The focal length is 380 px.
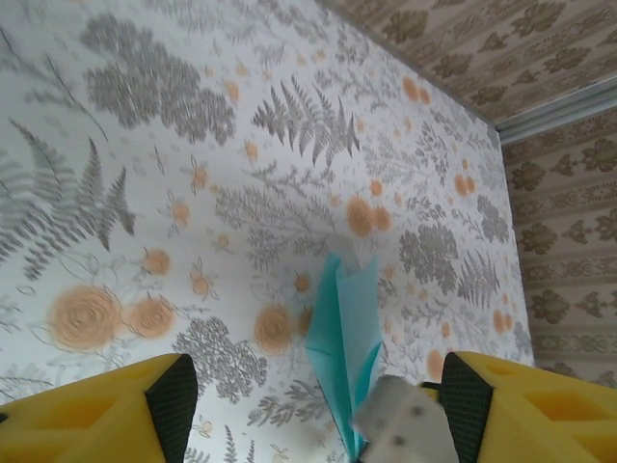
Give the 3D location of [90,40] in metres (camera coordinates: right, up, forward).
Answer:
(-0.162, 0.140, 0.271)

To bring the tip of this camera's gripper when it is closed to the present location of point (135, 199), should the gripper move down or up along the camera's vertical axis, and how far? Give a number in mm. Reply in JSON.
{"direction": "up", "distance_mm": 58}

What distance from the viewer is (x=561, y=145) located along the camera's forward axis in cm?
78.1

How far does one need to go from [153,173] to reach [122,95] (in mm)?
62

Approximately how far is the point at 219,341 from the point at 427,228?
1.154 ft

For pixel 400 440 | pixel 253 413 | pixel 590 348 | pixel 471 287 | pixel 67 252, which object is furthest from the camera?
pixel 590 348

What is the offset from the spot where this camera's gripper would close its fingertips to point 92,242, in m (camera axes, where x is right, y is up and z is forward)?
(-0.148, 0.027, 0.154)

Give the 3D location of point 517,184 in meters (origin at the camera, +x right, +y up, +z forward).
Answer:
(0.461, 0.106, 0.838)

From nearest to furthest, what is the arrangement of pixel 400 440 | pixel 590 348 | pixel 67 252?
pixel 400 440 < pixel 67 252 < pixel 590 348

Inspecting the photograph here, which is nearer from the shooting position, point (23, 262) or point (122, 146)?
point (23, 262)

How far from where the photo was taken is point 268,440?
1.001 ft

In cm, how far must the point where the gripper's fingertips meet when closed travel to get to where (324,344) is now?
27.9

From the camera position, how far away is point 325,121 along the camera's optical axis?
431mm

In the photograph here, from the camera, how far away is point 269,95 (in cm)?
38.0

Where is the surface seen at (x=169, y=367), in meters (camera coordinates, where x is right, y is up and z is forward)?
(-0.031, -0.029, 0.080)

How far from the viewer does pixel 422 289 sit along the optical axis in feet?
1.628

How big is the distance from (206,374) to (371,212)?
0.265 metres

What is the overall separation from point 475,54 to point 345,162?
1.219 ft

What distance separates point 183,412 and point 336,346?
0.299 m

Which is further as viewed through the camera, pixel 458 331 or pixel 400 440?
pixel 458 331

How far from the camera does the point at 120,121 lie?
0.903ft

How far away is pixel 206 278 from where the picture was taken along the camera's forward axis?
0.973 ft

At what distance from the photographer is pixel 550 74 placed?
0.688 meters

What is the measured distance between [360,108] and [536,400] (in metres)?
0.455

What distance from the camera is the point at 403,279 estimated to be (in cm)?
47.3

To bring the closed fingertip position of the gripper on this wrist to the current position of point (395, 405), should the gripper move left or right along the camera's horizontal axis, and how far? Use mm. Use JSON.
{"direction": "right", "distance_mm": 46}

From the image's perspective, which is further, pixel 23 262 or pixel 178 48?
pixel 178 48
